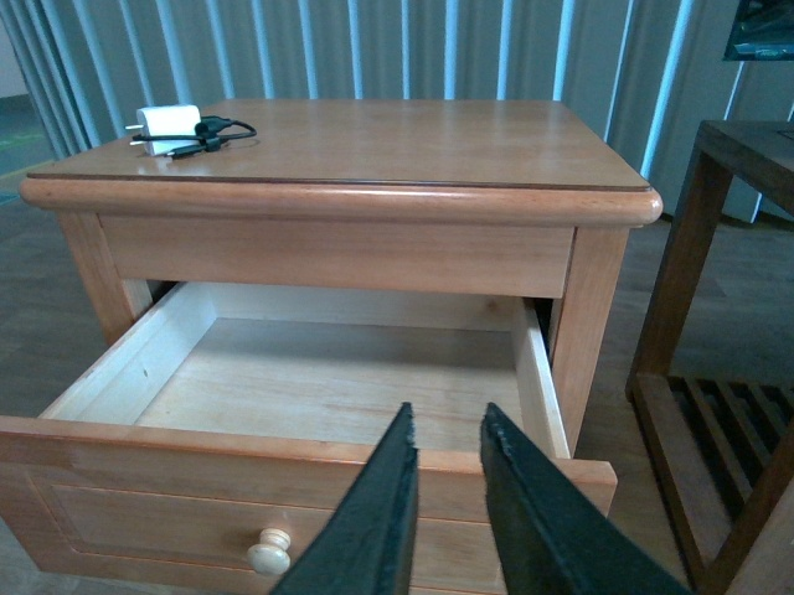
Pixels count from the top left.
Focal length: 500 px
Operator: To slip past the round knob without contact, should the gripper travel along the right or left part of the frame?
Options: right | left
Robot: right
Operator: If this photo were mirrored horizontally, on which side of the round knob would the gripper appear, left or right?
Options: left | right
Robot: left
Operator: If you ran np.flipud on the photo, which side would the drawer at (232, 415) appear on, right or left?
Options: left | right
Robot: left
